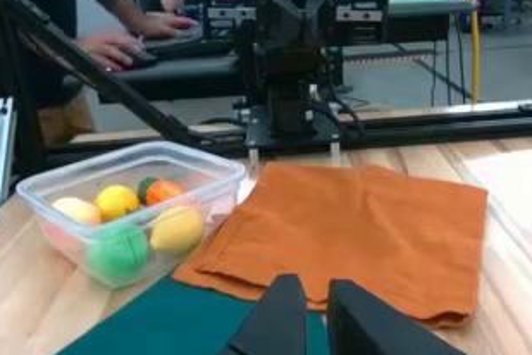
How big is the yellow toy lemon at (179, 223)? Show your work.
Physical size ≈ 4.5 cm
Endpoints: (173, 254), (183, 205)
Size in pixels = √((183 - 173)² + (254 - 205)²) = 50 px
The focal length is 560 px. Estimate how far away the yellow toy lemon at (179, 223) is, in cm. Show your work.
Depth = focal length · physical size / size in pixels = 560 · 4.5 / 50 = 50.4 cm
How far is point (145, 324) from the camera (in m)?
0.41
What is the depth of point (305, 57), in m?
0.70
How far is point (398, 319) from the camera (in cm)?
8.6
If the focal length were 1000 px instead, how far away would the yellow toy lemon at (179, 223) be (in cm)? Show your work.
Depth = focal length · physical size / size in pixels = 1000 · 4.5 / 50 = 90.0 cm
